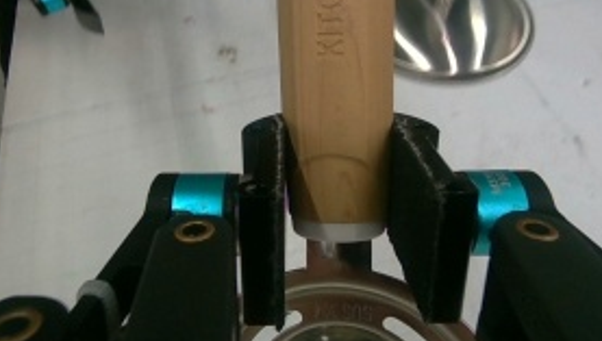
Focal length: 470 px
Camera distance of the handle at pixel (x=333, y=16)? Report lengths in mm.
86 mm or so.
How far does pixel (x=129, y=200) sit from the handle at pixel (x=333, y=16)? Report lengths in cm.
Around 24.1 cm.
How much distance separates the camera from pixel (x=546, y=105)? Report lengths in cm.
The depth is 32.5 cm.
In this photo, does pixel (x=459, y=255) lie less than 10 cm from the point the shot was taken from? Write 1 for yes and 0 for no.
1
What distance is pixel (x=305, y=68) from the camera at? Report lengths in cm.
Roughly 8.8 cm.
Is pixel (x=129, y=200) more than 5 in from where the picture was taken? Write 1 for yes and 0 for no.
1
